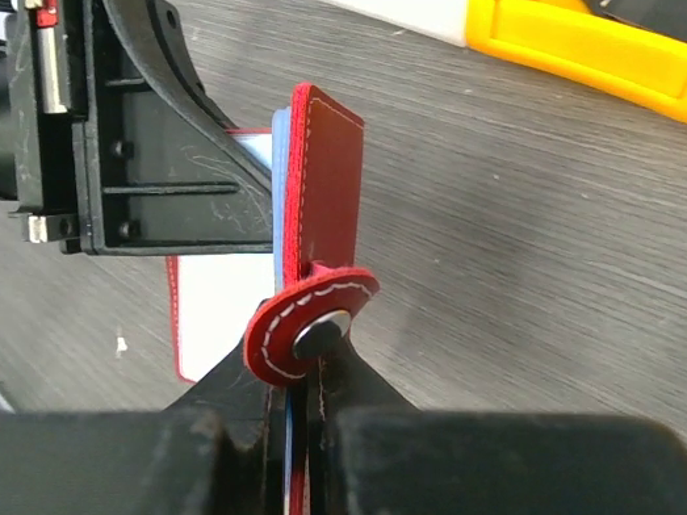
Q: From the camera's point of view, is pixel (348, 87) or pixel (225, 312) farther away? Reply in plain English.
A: Pixel (348, 87) is the more distant one.
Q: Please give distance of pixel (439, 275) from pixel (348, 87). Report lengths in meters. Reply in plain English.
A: Somewhere around 0.14 m.
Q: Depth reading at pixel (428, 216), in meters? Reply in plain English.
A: Pixel (428, 216) sits about 0.31 m away.
